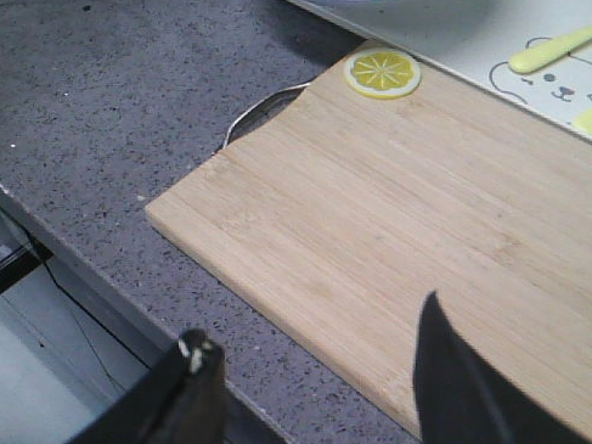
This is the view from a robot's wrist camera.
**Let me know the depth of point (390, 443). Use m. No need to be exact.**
0.30 m from the camera.

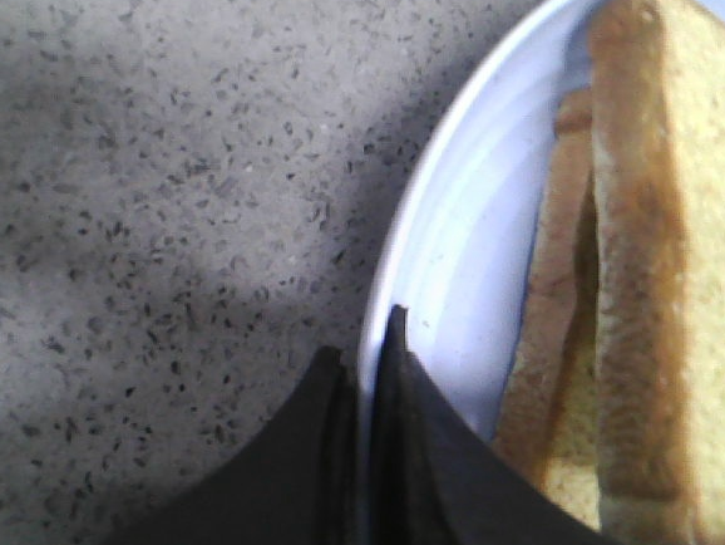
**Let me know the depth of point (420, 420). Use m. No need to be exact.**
0.09 m from the camera.

